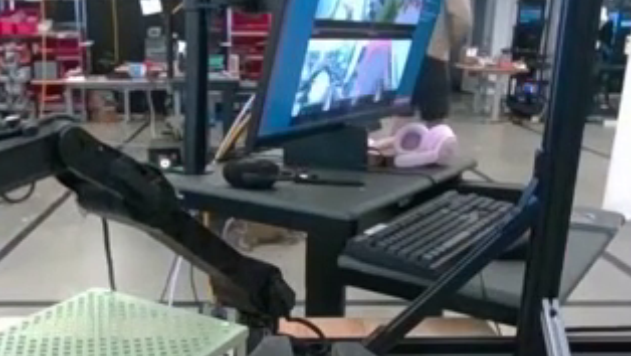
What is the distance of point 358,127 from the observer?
1024 mm

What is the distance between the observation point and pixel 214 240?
63.6 cm

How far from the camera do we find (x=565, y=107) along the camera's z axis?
2.220 ft

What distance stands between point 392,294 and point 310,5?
14.30 inches

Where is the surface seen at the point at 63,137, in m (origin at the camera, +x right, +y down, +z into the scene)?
(-0.208, -0.033, 0.523)

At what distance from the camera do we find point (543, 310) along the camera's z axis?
0.707 m

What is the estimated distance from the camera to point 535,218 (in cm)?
70.9

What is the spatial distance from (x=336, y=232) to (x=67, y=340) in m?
0.397

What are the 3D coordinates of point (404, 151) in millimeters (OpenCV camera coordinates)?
(136, -38, 1050)

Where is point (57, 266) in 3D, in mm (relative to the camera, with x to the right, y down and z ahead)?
(-1113, 377, 2681)

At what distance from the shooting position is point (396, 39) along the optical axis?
101.2cm

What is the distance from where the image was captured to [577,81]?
668mm

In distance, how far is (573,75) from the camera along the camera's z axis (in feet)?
2.190

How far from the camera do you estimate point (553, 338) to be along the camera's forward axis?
67.7 cm
